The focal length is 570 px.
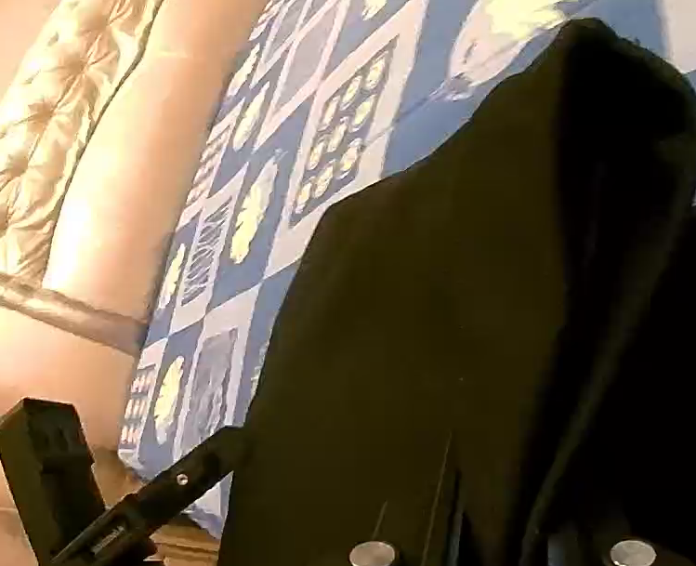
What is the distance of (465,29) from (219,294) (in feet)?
1.58

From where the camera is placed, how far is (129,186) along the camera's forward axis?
118.6 cm

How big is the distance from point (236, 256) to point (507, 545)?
66.9cm

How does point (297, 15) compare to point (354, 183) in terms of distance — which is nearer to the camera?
point (354, 183)

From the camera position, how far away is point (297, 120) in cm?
68.6

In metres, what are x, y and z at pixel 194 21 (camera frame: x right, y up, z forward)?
(-0.422, 0.644, 1.313)

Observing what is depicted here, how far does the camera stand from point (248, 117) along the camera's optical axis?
994 millimetres

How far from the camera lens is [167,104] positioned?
1.25 meters

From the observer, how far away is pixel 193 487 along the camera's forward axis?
0.26 meters

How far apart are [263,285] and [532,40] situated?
36.5 centimetres

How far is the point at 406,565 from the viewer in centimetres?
7.5

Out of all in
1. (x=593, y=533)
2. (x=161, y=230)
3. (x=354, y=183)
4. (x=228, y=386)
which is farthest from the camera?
(x=161, y=230)

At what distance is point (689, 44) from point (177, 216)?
1154mm

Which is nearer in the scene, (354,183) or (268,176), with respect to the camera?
(354,183)

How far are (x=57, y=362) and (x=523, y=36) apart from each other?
107.3 centimetres

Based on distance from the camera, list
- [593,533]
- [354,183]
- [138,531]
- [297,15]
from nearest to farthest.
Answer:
[593,533]
[138,531]
[354,183]
[297,15]

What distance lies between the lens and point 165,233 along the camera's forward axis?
120.1 centimetres

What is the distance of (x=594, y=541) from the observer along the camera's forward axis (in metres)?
0.07

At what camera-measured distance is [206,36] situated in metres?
1.31

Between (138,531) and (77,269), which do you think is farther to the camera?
(77,269)

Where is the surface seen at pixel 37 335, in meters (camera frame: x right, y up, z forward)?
(-0.650, -0.096, 1.050)

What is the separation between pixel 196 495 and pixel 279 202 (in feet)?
1.36

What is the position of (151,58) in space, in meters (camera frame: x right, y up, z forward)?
(-0.509, 0.534, 1.271)
